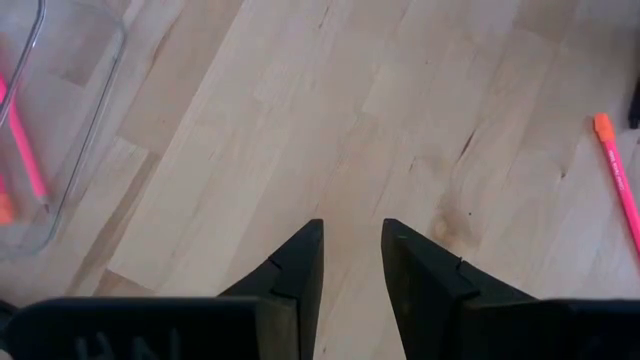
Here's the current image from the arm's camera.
Could you work out the full three-part move from my fingertips to the bright pink-red stick located at (605, 131)? Report lengths in cm. Positive means right and up and forward.
Answer:
[+24.1, +0.1, +18.9]
